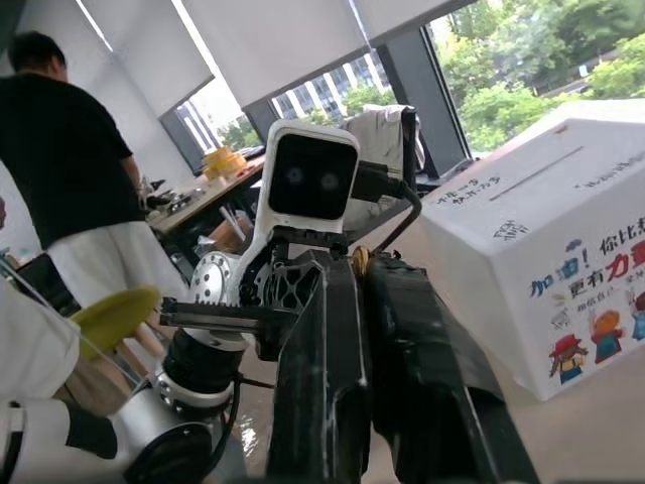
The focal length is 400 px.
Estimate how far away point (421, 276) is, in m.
0.079
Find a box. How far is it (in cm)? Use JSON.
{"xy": [536, 232], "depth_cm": 24.2}
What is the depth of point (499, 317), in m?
0.281
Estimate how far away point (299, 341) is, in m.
0.066
